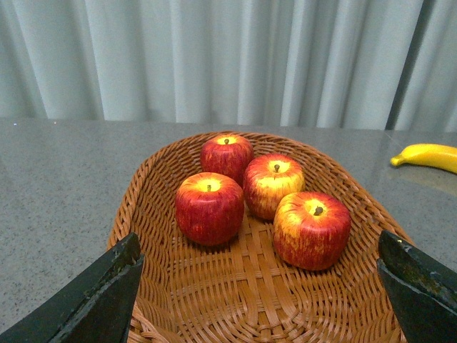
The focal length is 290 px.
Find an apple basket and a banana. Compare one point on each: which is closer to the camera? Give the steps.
Apple basket: at (232, 292), depth ≈ 24.8 cm
Banana: at (430, 155), depth ≈ 47.6 cm
Comparison: 24.8 < 47.6
Closer to the camera: apple basket
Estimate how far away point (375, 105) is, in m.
0.635
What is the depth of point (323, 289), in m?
0.251
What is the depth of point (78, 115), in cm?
68.7
